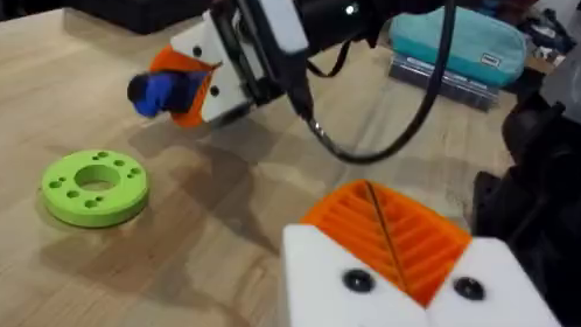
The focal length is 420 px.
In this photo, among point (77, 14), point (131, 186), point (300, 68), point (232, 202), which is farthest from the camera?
point (77, 14)

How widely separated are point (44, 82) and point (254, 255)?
353mm

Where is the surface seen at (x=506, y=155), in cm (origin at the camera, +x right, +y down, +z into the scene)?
(32.1, -1.1, 65.4)

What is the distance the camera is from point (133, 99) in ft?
1.320

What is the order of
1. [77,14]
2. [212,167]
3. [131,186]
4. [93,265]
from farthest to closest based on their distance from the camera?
[77,14] → [212,167] → [131,186] → [93,265]

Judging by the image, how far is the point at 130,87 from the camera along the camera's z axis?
405 millimetres

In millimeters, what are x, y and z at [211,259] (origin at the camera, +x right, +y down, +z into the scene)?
(-67, 81, 353)

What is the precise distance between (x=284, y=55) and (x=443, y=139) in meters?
0.456

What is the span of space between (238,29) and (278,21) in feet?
0.423

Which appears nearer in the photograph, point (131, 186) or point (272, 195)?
point (131, 186)

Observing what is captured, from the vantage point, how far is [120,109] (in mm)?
502

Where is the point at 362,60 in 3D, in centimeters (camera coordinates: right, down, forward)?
(13.9, -20.1, 84.6)

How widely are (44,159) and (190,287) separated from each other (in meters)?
0.203

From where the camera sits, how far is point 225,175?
44.9cm

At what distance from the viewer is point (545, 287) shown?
396mm

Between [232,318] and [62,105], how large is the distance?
32.9 cm

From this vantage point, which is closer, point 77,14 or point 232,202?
point 232,202

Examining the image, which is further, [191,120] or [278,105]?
[278,105]

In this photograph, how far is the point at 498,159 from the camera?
2.093 ft

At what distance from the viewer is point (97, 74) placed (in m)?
0.555

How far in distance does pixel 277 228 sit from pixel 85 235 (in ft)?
0.555

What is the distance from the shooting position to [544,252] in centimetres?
39.8

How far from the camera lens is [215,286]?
0.332 meters
